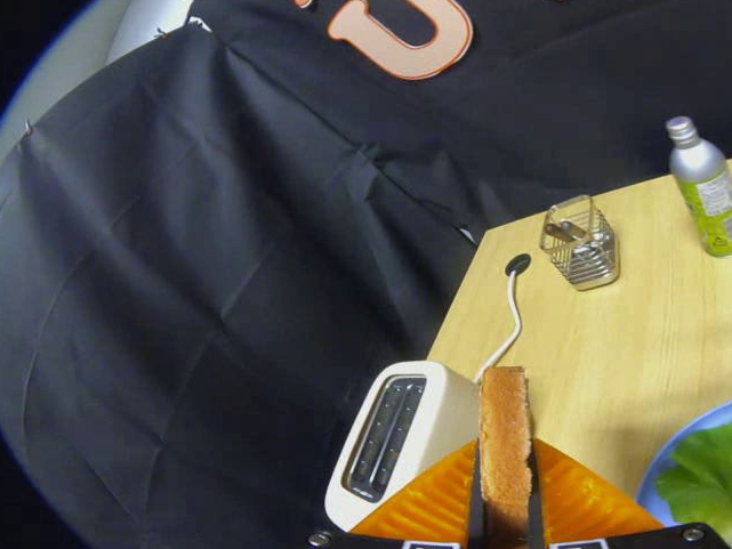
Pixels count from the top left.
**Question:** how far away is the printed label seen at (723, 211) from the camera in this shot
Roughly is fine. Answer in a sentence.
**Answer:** The range from the camera to the printed label seen at (723, 211) is 9 inches.

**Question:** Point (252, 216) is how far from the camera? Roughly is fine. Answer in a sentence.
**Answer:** In this image, the depth of point (252, 216) is roughly 36 inches.

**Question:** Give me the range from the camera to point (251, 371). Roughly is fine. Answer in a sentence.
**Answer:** Looking through the camera, point (251, 371) is about 33 inches away.

